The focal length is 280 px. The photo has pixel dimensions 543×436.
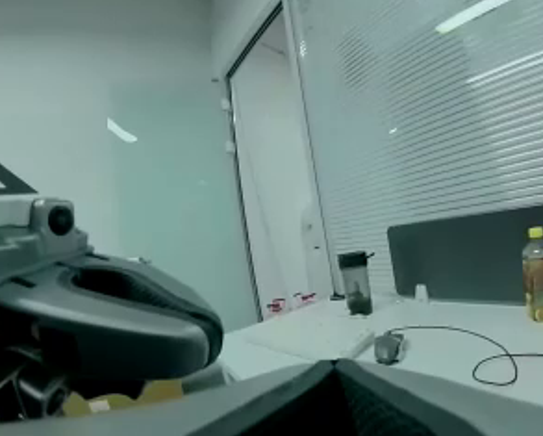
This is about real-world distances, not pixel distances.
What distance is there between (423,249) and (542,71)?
593 mm

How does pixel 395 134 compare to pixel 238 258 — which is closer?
pixel 395 134

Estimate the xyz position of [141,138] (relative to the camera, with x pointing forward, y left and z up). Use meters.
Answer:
(1.925, 0.925, 0.554)

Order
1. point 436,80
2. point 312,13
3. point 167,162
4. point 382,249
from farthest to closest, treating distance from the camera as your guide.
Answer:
point 167,162 → point 312,13 → point 382,249 → point 436,80

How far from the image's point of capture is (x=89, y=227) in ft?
5.719

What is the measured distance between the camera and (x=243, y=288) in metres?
1.984

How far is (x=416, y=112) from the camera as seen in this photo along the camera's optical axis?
2.552 feet

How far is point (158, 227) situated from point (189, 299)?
189.2 centimetres

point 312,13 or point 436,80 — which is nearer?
point 436,80

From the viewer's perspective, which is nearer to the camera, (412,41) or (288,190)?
(412,41)

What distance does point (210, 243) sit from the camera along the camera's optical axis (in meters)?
1.966

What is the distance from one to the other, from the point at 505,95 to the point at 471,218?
0.344 m

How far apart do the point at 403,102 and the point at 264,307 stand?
167.0 cm

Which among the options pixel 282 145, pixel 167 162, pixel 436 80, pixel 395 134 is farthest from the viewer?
pixel 282 145

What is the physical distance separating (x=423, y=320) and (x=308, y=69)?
1.180 metres

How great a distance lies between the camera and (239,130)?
215.6 cm

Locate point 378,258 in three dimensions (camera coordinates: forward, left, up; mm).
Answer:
(960, -390, -151)

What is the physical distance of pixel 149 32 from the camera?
6.734 feet

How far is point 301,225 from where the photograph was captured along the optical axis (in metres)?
2.351

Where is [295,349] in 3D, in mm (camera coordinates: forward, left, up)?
(635, -50, -318)

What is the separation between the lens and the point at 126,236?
1.809 m

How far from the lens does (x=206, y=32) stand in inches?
87.84

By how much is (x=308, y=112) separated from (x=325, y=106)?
11.7 centimetres
